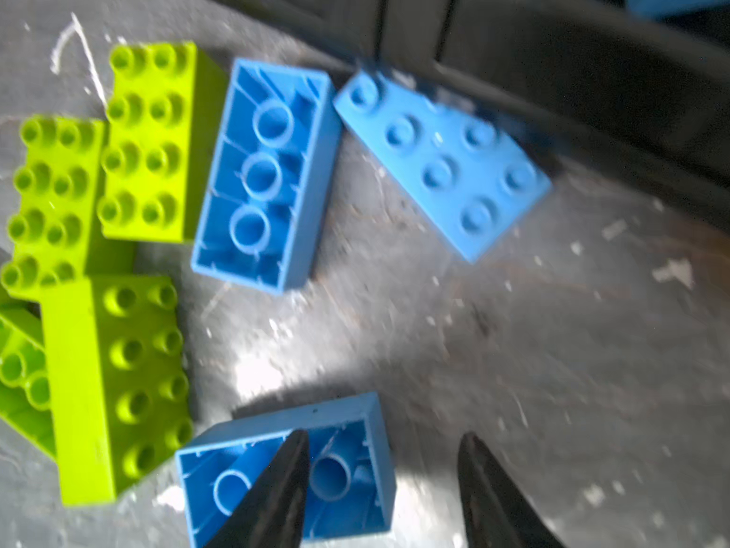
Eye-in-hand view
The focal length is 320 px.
In this photo, the way the lime green lego at x=164, y=112 must go, left or right, to reach the small blue lego at x=457, y=163 is right.
Carrying the blue brick at x=277, y=143 to the lime green lego at x=164, y=112 means a horizontal move to the left in the frame.
In image terms, to be aligned with the gripper, the green brick at x=63, y=249 must travel to the right.
In image terms, the vertical direction the blue brick at x=277, y=143 must move to reach the green brick at x=63, y=249 is down.
The green brick at x=63, y=249 is the target; the vertical direction the small blue lego at x=457, y=163 needs to travel in the image is down.
The vertical direction in the picture that takes the green brick at x=63, y=249 to the lime green lego at x=164, y=112 is up.
